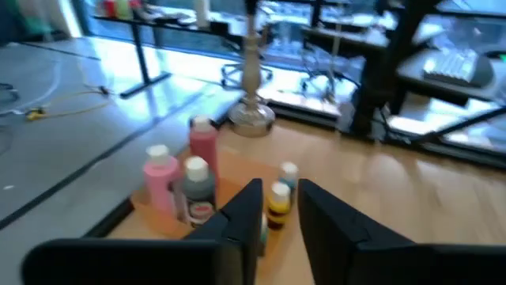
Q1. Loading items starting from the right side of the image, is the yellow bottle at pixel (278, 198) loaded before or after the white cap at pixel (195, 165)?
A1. before

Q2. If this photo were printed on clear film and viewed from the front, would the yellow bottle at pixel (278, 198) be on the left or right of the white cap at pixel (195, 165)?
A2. right

